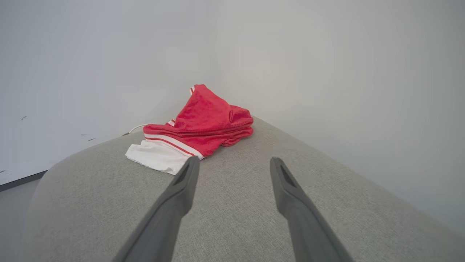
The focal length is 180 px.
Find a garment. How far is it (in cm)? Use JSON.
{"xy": [210, 124], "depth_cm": 34.4}
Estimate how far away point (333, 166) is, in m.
0.330
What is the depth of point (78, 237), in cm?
23.0
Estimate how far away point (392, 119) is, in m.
0.397
